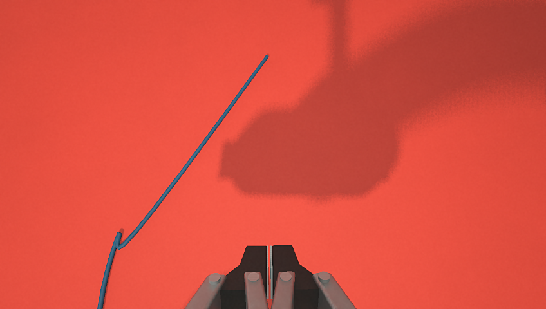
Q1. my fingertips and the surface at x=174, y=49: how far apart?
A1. 20.5 cm

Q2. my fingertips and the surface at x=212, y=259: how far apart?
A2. 6.5 cm

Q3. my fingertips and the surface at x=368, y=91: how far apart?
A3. 16.2 cm

